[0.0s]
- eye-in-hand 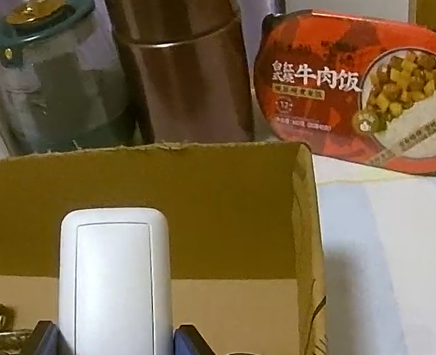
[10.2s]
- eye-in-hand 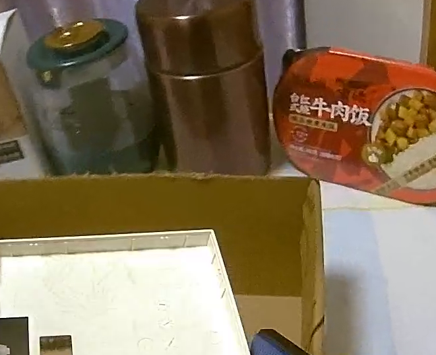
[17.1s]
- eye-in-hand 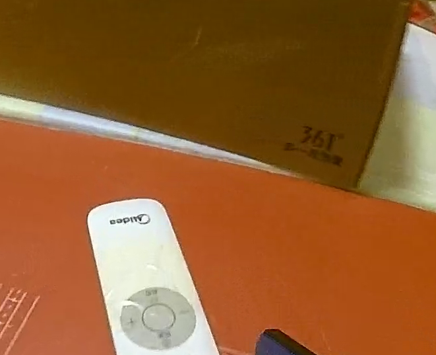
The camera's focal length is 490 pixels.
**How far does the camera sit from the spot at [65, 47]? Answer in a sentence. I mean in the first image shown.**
Relative to the camera, the spot at [65, 47] sits at a depth of 0.391 m.

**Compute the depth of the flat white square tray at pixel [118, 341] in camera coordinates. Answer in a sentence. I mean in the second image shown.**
The distance between the camera and the flat white square tray at pixel [118, 341] comes out to 0.134 m.

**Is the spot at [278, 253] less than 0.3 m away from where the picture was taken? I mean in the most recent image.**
Yes

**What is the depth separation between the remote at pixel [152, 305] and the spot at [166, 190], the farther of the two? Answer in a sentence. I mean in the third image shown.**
The spot at [166, 190] is more remote from the camera than the remote at pixel [152, 305] by 0.078 m.

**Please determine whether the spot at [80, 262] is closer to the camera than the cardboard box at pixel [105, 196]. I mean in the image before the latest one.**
Yes

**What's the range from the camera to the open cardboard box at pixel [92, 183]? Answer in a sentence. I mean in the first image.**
The distance from the camera to the open cardboard box at pixel [92, 183] is 0.306 m.

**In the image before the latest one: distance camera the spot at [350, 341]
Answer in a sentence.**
The spot at [350, 341] appears at a camera distance of 0.362 m.

